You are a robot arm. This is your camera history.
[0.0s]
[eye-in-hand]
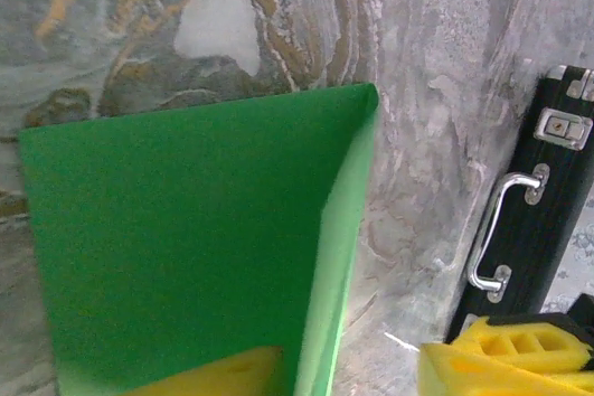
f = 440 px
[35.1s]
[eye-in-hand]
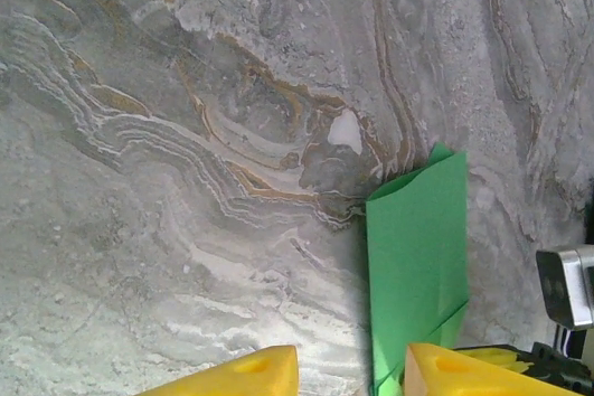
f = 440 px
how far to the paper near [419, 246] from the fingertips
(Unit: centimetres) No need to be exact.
15

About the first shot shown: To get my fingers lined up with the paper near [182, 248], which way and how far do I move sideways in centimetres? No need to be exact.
left: 3

